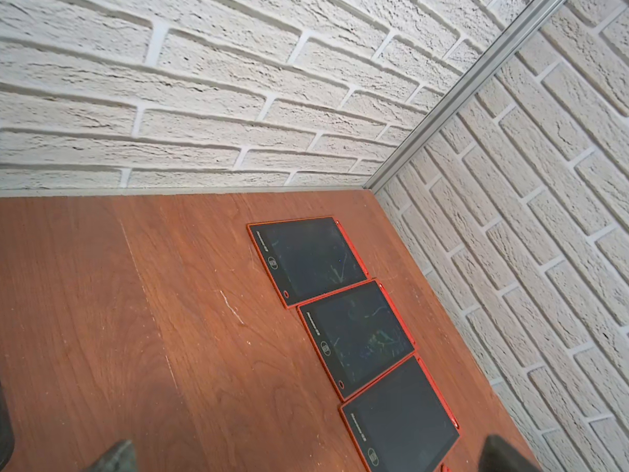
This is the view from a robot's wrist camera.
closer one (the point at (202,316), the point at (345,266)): the point at (202,316)
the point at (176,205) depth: 50 centimetres
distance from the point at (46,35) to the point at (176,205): 23 centimetres
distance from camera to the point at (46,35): 31 centimetres
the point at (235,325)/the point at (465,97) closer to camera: the point at (235,325)
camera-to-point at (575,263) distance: 62 centimetres
